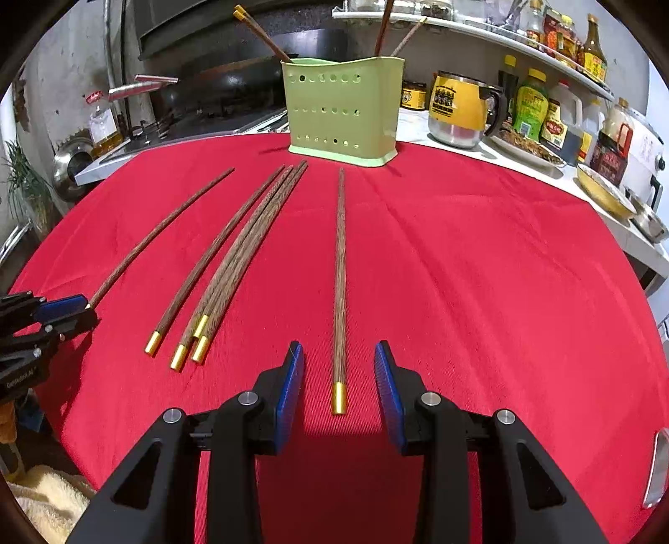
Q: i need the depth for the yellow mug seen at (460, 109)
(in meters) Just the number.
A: 0.303
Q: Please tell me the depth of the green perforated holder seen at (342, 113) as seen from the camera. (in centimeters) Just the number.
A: 24.4
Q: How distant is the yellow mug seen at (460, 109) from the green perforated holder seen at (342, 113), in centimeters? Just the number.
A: 21.5
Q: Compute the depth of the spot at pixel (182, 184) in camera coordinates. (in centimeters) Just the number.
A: 28.1
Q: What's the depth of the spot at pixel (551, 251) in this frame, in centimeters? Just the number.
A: 18.7
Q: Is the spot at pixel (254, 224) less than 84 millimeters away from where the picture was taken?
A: No.
